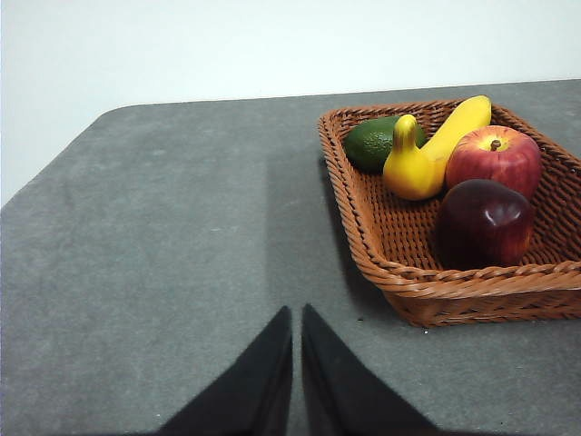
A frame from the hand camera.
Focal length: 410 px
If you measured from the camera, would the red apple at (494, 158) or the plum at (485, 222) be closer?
the plum
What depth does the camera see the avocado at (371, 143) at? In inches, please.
about 16.1in
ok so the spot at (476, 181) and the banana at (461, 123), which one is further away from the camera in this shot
the banana at (461, 123)
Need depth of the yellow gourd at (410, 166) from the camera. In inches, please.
about 12.8in
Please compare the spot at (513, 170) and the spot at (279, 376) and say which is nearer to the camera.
the spot at (279, 376)
